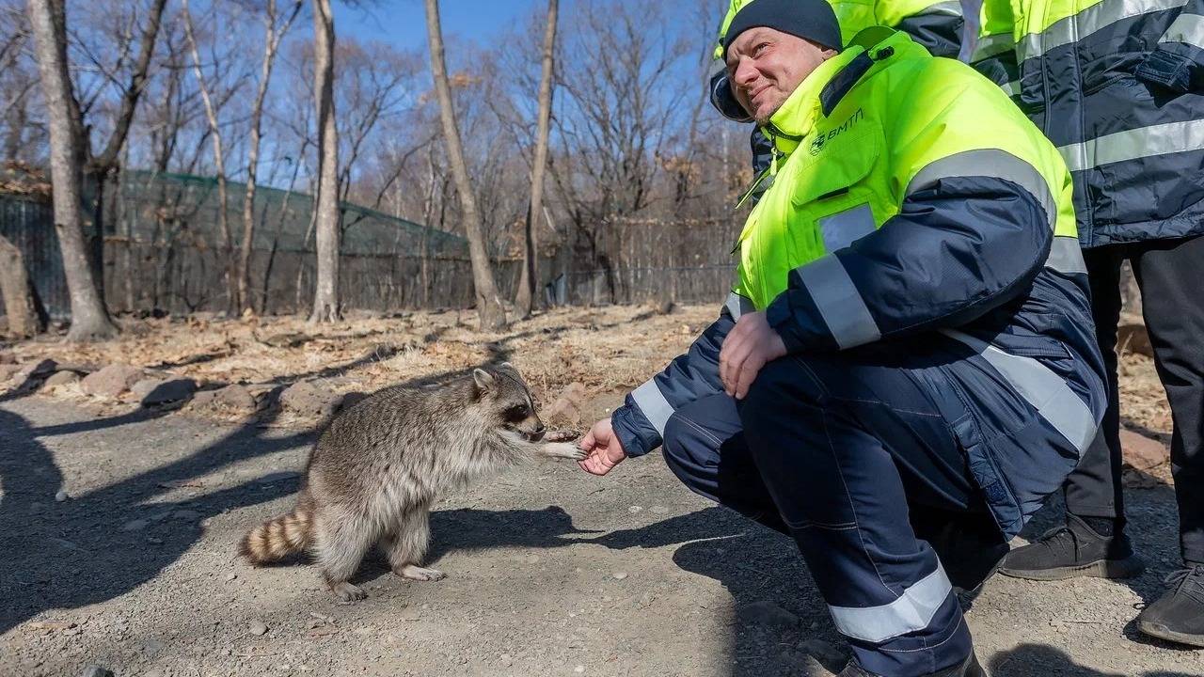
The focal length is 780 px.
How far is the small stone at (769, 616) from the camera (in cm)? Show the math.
Opposite edges: (739, 611), (799, 618)
Real size ≈ 18.5 cm
Size in the image = √((799 − 739)² + (618 − 611)²) = 60 px
Depth = focal length × real size / size in the image = 780 × 18.5 / 60 = 240.5 cm
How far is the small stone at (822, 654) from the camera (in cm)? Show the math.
Opposite edges: (805, 640), (843, 667)
Real size ≈ 13.0 cm
Size in the image = √((843 − 805)² + (667 − 640)²) = 47 px
Depth = focal length × real size / size in the image = 780 × 13.0 / 47 = 215.7 cm
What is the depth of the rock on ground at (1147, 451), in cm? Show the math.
Opposite edges: (1121, 443), (1167, 461)
Real size ≈ 26.1 cm
Size in the image = √((1167 − 1121)² + (461 − 443)²) = 49 px
Depth = focal length × real size / size in the image = 780 × 26.1 / 49 = 415.5 cm
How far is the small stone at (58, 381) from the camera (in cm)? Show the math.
Opposite edges: (42, 386), (80, 376)
Real size ≈ 33.6 cm
Size in the image = √((80 − 42)² + (386 − 376)²) = 39 px
Depth = focal length × real size / size in the image = 780 × 33.6 / 39 = 672.0 cm
